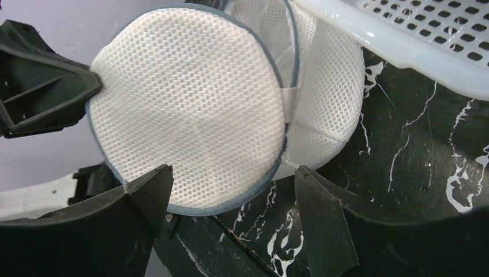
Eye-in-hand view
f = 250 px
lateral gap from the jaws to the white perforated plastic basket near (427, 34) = 17.8 cm to the right
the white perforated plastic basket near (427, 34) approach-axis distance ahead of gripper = 13.8 cm
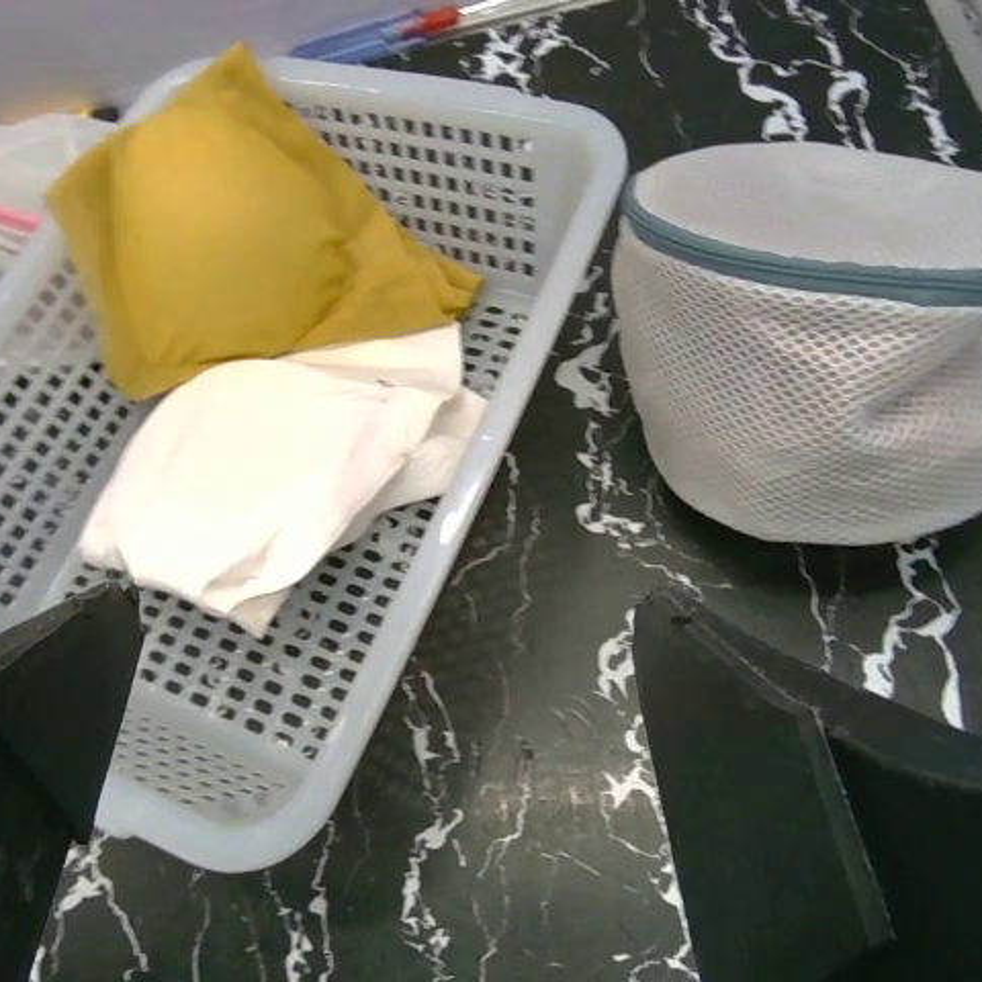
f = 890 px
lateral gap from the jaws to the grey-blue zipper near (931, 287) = 17.3 cm to the right
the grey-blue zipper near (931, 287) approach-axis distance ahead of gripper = 15.0 cm
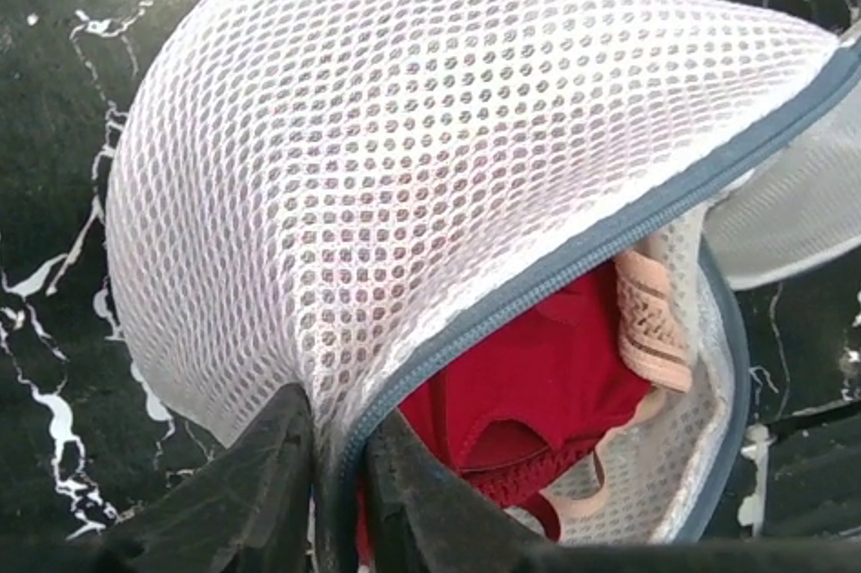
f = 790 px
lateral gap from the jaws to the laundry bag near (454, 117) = 2.2 cm to the right
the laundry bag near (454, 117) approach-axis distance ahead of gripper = 3.7 cm
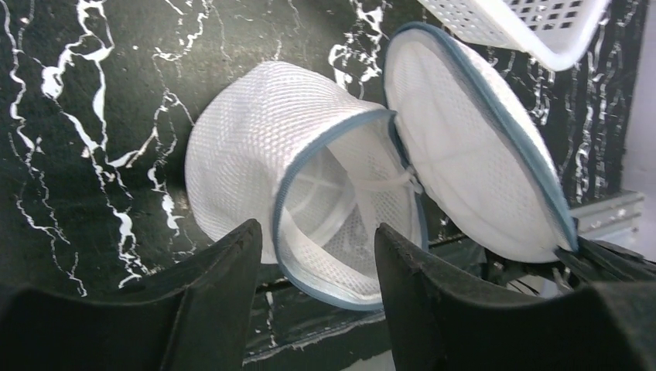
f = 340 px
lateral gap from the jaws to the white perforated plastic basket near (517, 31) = 14.9 cm to the right
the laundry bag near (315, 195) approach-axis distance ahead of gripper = 11.7 cm
